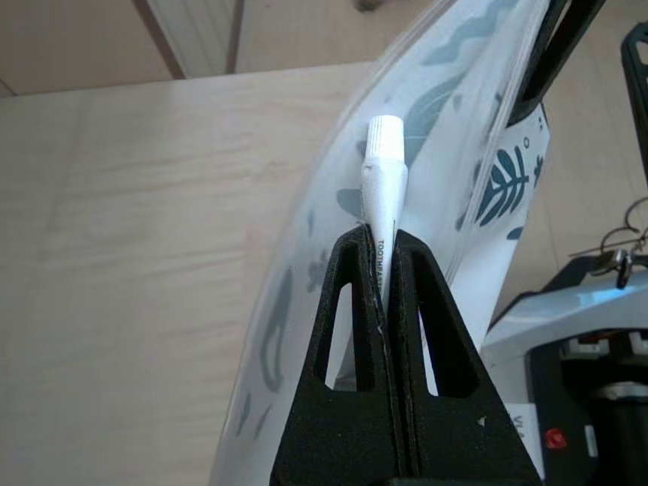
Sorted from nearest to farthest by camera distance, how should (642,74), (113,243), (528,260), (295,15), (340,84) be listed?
(113,243) → (340,84) → (642,74) → (528,260) → (295,15)

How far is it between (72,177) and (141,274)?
3.73 inches

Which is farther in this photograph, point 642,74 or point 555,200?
point 555,200

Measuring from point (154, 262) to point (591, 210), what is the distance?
1.089 meters

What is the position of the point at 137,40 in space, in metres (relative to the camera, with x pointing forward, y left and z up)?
(0.329, 0.123, 0.133)

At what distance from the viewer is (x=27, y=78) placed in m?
0.356

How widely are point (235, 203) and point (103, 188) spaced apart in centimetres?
9.1

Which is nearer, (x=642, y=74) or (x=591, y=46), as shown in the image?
(x=642, y=74)

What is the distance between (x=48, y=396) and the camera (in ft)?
0.857

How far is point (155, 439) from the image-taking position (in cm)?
24.4

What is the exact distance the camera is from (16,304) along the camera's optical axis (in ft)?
0.951

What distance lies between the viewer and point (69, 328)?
10.94 inches

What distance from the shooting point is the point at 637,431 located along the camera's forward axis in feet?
2.302

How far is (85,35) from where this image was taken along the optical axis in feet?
1.067

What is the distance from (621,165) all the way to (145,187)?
118.8 cm

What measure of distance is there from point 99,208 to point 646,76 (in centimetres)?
53.7

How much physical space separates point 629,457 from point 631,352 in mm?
173

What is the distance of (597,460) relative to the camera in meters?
0.672

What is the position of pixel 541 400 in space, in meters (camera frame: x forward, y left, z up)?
(0.710, -0.324, -0.235)

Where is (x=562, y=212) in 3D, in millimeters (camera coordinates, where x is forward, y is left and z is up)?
(1109, -548, 70)

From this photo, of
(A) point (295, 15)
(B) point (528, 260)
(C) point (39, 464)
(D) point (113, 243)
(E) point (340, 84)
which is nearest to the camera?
(C) point (39, 464)

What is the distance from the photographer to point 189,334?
267mm

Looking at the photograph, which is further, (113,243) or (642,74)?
(642,74)
